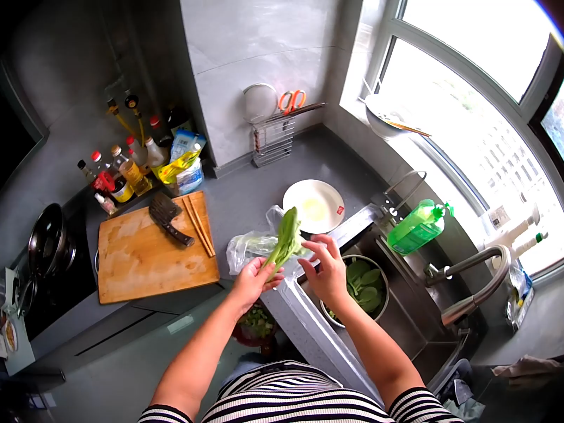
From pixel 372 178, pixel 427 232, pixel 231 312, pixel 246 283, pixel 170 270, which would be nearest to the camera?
pixel 231 312

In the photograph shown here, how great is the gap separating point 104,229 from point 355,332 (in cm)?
90.8

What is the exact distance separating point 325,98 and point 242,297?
2.563 ft

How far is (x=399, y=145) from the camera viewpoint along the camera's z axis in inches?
26.30

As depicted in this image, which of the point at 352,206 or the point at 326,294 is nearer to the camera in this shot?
the point at 326,294

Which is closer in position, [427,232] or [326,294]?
[326,294]

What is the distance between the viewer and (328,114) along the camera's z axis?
2.717 feet

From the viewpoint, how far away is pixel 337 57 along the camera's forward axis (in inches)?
23.71

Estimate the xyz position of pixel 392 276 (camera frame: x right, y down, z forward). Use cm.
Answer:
(43.6, 25.2, 75.2)

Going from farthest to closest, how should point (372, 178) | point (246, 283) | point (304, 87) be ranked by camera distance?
point (372, 178)
point (304, 87)
point (246, 283)

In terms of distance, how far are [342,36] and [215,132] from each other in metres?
0.537

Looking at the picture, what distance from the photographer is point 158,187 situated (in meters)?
0.740

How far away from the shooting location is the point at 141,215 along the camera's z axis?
67.8 cm

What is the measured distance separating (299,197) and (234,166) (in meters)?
0.271

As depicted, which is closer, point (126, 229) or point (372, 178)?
point (126, 229)

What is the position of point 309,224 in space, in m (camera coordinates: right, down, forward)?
(0.096, 0.046, 0.753)

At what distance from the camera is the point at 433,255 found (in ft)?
2.113

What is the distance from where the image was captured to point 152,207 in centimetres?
69.6

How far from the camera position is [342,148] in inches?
35.10

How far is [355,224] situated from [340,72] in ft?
1.834

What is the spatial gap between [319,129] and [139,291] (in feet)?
3.195

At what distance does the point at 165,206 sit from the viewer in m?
0.694

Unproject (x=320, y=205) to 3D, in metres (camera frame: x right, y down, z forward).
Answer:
(0.133, -0.022, 0.736)
